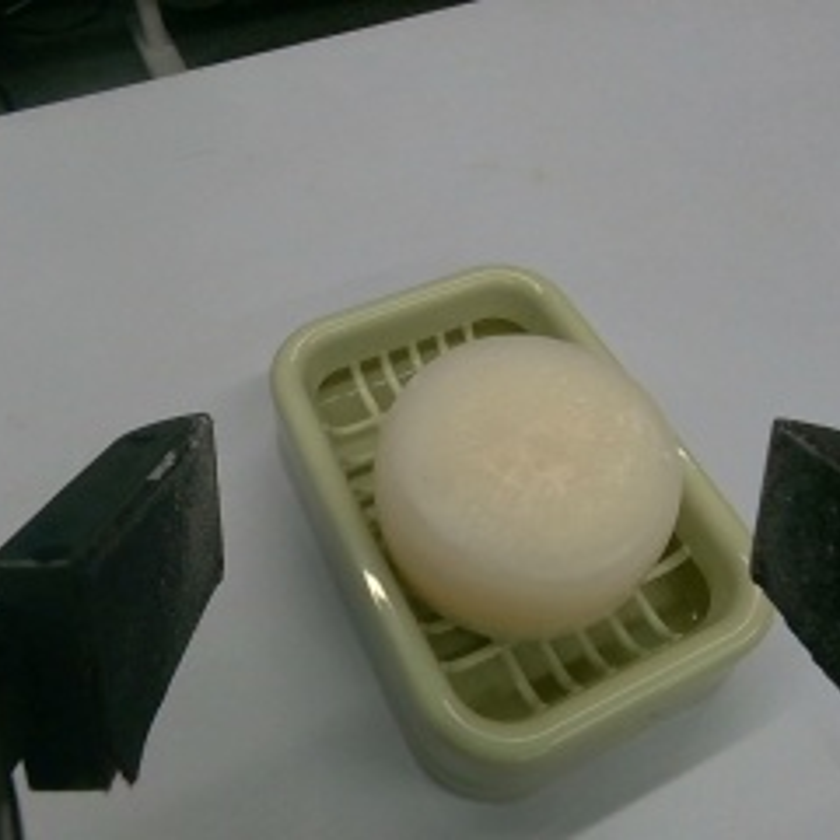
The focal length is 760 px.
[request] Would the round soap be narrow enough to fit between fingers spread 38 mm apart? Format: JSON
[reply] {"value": false}
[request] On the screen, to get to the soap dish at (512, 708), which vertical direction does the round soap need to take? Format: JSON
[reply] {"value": "down"}
